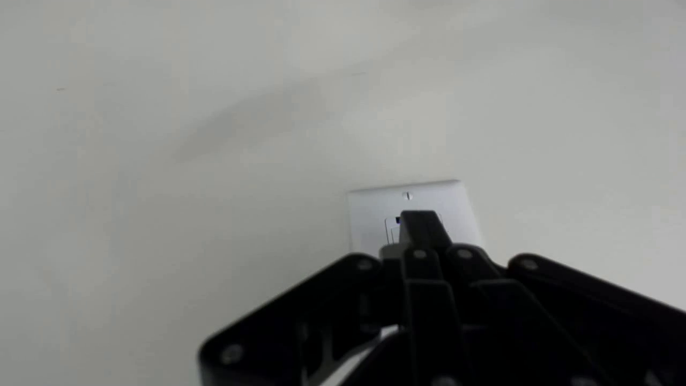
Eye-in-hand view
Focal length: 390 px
Input: How far does the camera sit from the spot at pixel (311, 162)? Report lengths in meters.
Output: Around 0.270 m.
Input: Of the spot at pixel (299, 27) and the spot at pixel (126, 285), which one is farther from the camera?
Output: The spot at pixel (299, 27).
Input: The spot at pixel (115, 178) is how far from the spot at pixel (392, 120)? Report lengths in meters.
Output: Around 0.201 m.
Input: Which is closer: the spot at pixel (614, 297), the spot at pixel (147, 98)?
Output: The spot at pixel (614, 297).
